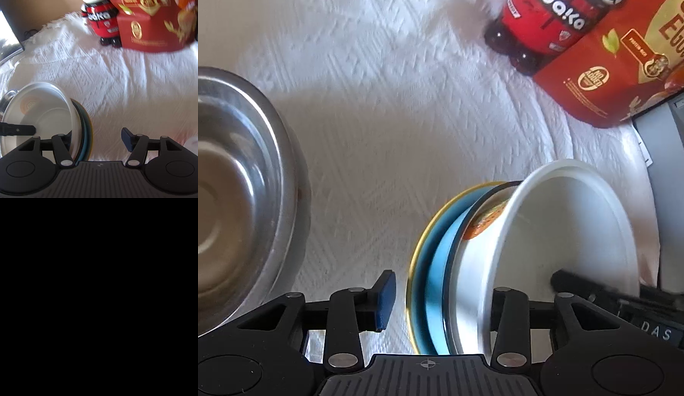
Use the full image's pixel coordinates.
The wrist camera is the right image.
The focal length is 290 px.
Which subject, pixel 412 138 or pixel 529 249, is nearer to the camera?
pixel 529 249

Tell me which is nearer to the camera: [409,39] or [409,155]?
[409,155]

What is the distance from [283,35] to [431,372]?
288mm

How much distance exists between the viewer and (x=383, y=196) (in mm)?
217

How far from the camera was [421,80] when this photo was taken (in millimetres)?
266

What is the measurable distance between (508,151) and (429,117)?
9.2cm

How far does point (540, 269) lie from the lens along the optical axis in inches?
7.08

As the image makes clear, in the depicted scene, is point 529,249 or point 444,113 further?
point 444,113

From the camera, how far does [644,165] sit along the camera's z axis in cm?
39.7

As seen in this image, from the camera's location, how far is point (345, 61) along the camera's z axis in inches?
9.16

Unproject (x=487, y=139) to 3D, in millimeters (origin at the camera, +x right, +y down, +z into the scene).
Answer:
(48, -60, 286)

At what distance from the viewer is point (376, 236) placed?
204 millimetres

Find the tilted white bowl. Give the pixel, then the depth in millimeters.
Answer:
(560,230), 175 millimeters

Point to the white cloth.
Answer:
(387, 107)

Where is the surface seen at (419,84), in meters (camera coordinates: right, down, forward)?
(-0.020, -0.110, 0.264)

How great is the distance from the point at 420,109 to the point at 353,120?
65 mm

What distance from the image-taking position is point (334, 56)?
0.752ft

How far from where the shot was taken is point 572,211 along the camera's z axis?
0.556 feet

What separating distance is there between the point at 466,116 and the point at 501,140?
46 millimetres
